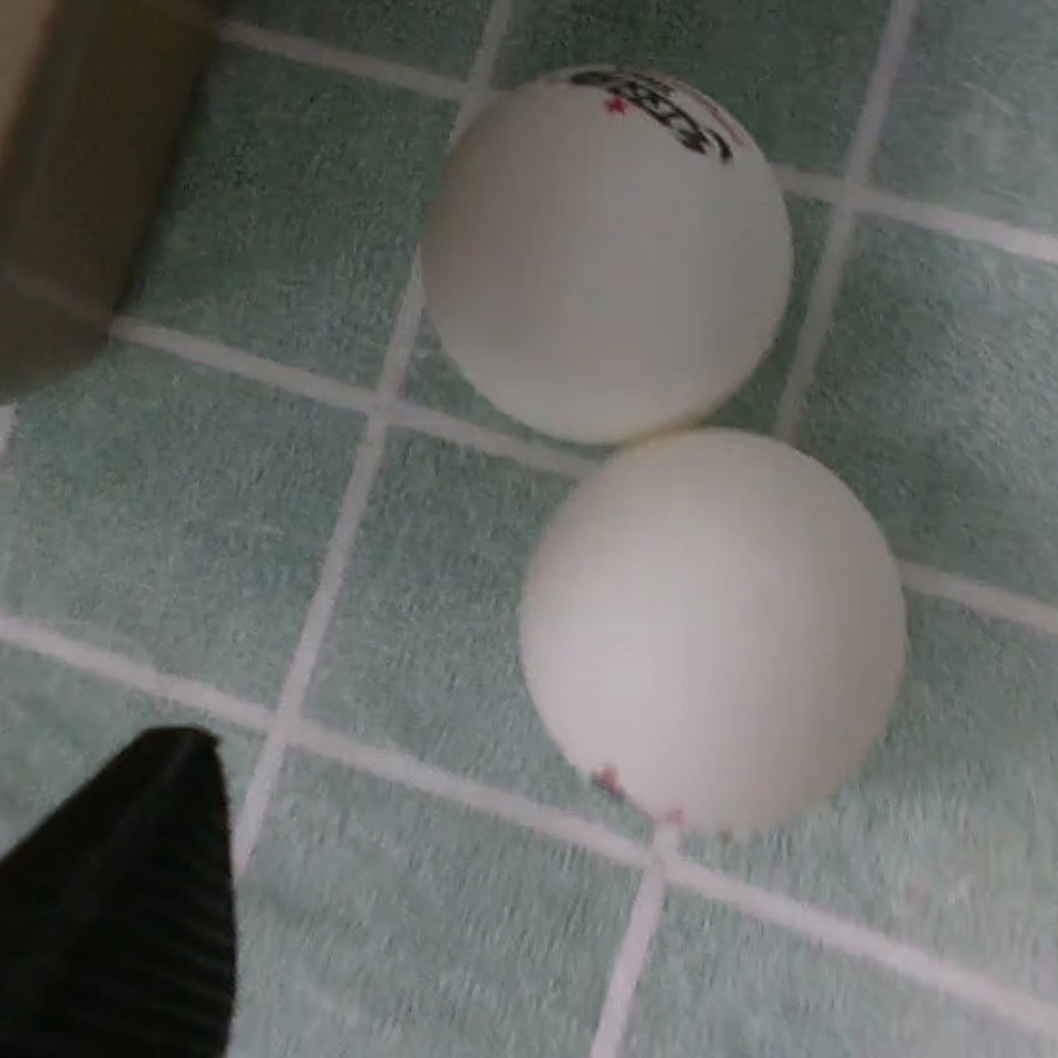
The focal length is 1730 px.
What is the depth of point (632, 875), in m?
0.212
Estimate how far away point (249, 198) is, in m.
0.232
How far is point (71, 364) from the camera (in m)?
0.222
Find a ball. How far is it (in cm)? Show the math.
Position in the image: (714, 601)
Endpoints: (575, 491), (854, 770)
Size in the image = sqrt((854 - 575)^2 + (770 - 491)^2) = 395 px
True size ≈ 4.1 cm
Depth = focal length * true size / size in the image = 1730 * 4.1 / 395 = 18.0 cm
